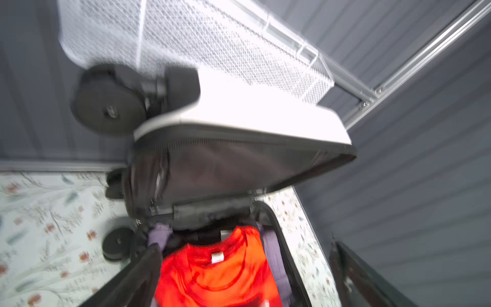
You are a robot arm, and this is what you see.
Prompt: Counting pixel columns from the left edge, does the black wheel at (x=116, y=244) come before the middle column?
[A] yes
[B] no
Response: [A]

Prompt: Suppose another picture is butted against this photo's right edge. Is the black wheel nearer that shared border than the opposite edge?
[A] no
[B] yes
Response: [A]

